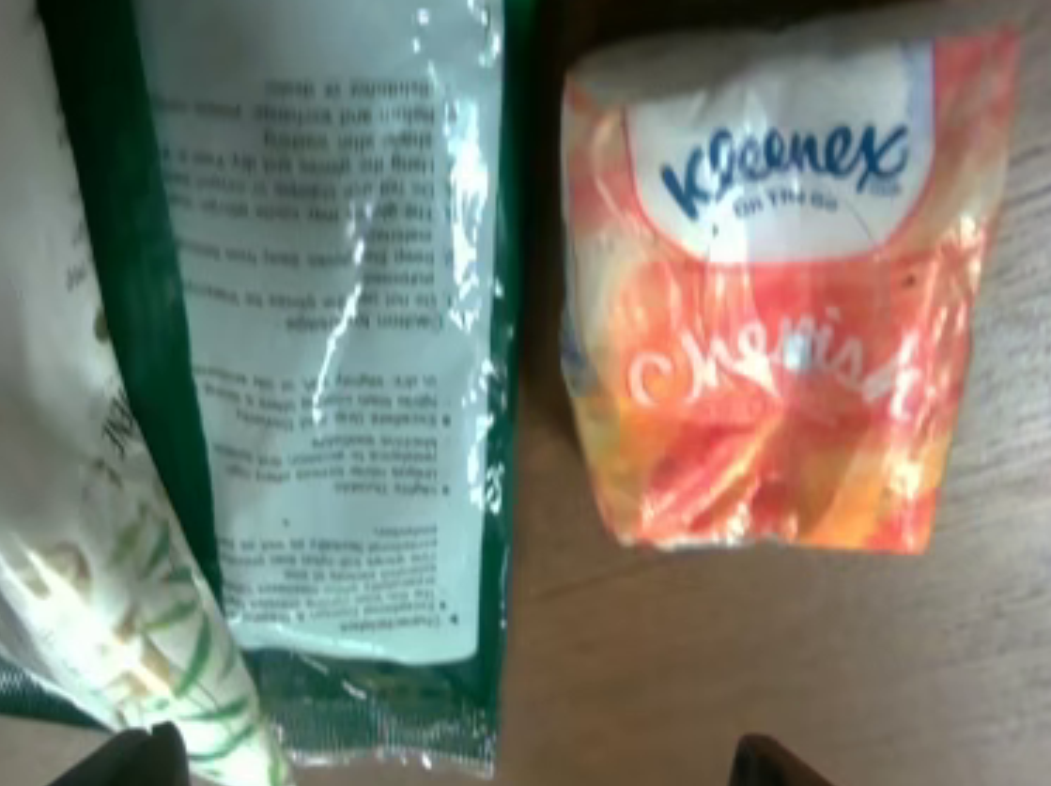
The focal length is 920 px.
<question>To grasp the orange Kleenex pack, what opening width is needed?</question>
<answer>5.4 centimeters</answer>
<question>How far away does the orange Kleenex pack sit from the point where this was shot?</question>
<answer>12.6 centimeters</answer>
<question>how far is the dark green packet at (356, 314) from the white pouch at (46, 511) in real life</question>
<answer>5.6 centimeters</answer>
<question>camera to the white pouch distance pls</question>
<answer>11.9 centimeters</answer>
